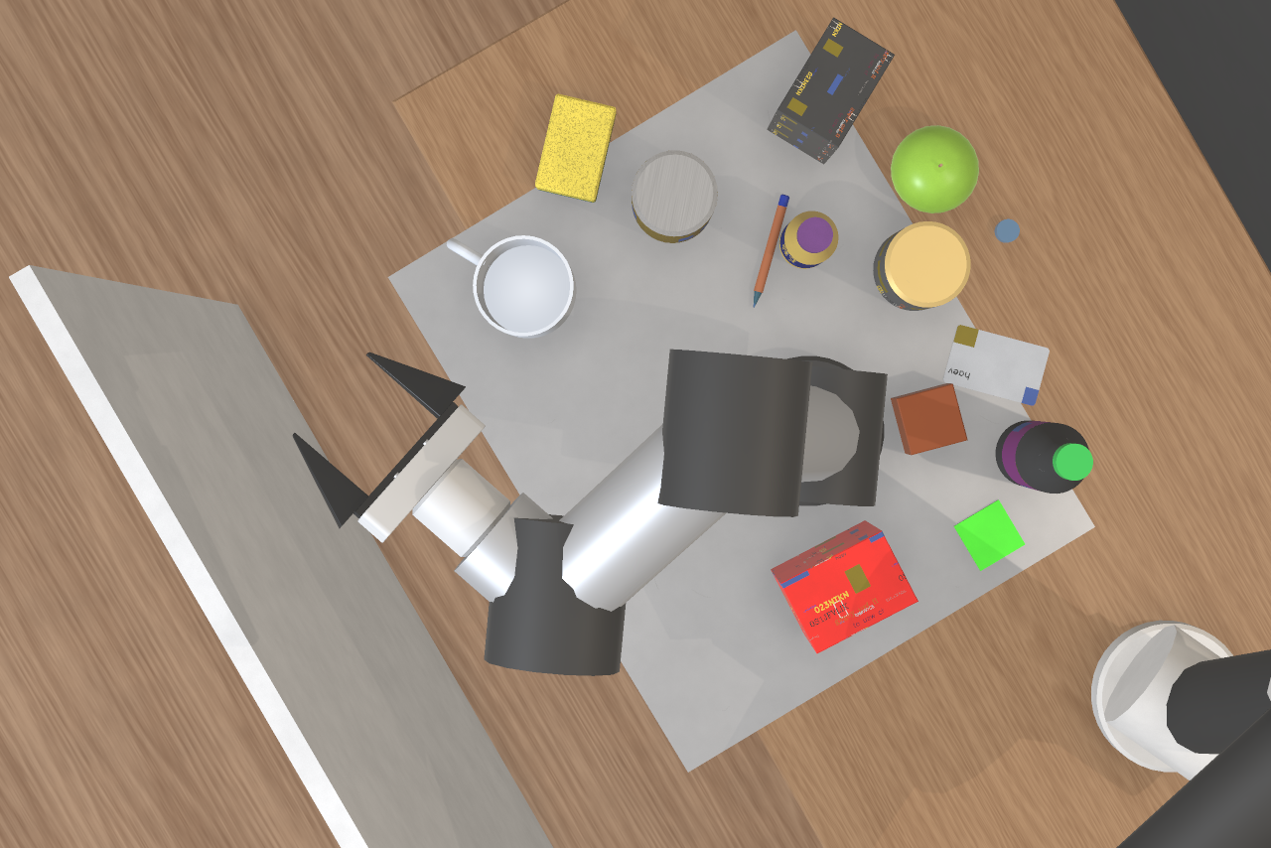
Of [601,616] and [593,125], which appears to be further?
[593,125]

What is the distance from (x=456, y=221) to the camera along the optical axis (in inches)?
122.34

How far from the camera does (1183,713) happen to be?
200.4cm

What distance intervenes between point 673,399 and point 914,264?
441 mm

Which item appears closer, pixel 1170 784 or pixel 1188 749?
pixel 1188 749

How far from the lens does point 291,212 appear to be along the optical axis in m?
3.11

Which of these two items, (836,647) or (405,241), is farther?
(405,241)

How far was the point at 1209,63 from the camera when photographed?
2.33 meters

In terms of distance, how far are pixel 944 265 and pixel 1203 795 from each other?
1.785 ft

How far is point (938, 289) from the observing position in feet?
6.84

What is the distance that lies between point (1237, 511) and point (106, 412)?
1004 millimetres

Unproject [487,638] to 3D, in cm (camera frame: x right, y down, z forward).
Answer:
(-11.2, 16.1, 182.8)

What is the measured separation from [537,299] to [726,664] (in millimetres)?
372

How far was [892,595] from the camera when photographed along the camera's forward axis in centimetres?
204.9

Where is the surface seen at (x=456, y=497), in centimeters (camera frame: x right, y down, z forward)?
(-13.3, 5.5, 180.1)

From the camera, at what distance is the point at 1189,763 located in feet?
6.76

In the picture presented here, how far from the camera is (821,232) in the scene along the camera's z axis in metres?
2.06
